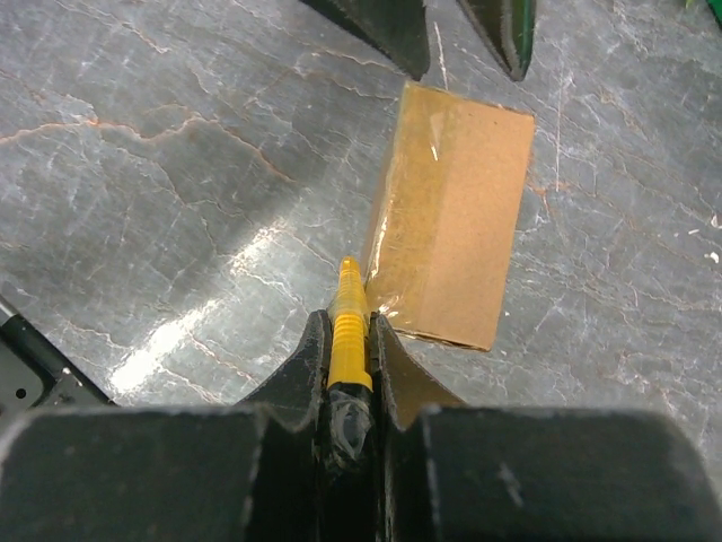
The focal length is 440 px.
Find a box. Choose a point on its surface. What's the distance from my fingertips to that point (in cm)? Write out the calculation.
Where the fingertips would meet: at (352, 325), depth: about 14.9 cm
Box: at (437, 248), depth: about 19.2 cm
Ahead = object depth - fingertip depth = 19.2 - 14.9 = 4.3 cm
Right of the fingertips: about 3.6 cm
Down from the fingertips: about -2.8 cm
Total distance = sqrt(ahead^2 + right^2 + down^2) = sqrt(4.3^2 + 3.6^2 + (-2.8)^2) = 6.3 cm
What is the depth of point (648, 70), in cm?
31.1
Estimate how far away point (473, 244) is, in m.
0.191
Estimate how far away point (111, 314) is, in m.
0.284
